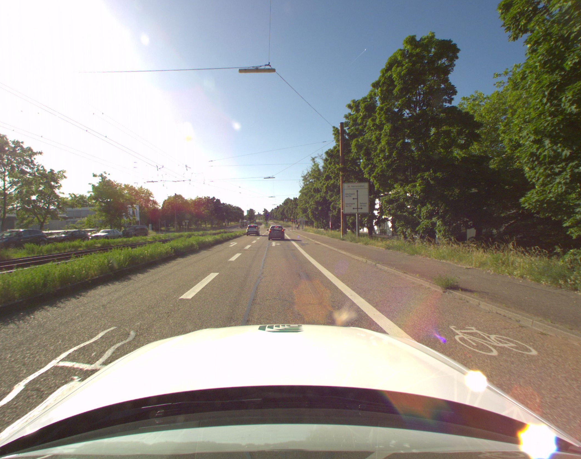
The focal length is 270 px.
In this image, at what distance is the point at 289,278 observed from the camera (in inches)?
297

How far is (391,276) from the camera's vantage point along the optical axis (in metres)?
7.85

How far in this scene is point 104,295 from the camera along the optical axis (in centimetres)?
561

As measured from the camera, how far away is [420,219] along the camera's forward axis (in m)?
17.7

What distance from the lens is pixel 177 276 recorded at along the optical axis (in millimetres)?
7636

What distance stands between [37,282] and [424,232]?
17085 millimetres

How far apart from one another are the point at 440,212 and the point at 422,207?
10.3 feet

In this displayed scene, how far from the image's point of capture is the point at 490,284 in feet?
21.5

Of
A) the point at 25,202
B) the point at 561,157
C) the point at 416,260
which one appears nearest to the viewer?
the point at 561,157

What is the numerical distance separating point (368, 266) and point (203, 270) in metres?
5.70

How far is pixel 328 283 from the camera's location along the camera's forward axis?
6833 mm

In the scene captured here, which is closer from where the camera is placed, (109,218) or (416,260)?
(416,260)

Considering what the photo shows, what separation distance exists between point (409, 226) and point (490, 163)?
5304mm

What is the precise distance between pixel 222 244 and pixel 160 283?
45.4 ft

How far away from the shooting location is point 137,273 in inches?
314

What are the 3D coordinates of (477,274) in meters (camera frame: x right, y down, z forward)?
(5.13, 1.22, 7.73)

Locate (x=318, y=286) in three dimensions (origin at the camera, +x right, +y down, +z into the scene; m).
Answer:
(0.65, 1.36, 6.51)

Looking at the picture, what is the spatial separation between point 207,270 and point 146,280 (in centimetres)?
196

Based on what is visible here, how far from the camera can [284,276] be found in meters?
7.75

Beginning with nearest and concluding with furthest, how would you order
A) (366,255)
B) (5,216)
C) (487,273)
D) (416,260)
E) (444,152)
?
(487,273) < (416,260) < (366,255) < (444,152) < (5,216)

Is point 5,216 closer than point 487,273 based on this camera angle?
No

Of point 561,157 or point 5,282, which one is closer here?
point 5,282

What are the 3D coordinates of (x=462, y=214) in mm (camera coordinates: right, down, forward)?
(8646, -766, 14013)
